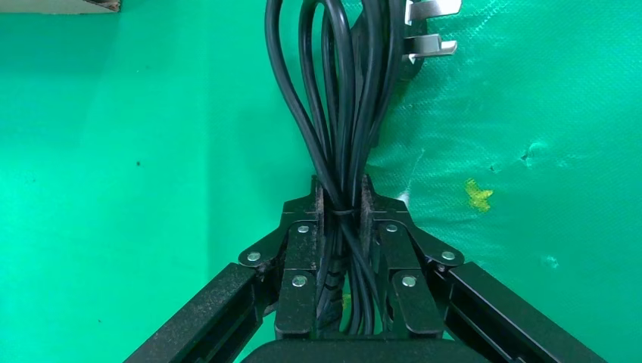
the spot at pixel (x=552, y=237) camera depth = 15 cm
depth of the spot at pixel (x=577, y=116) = 13 cm
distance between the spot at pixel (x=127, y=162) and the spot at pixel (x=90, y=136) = 3 cm
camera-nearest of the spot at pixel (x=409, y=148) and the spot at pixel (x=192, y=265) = the spot at pixel (x=409, y=148)
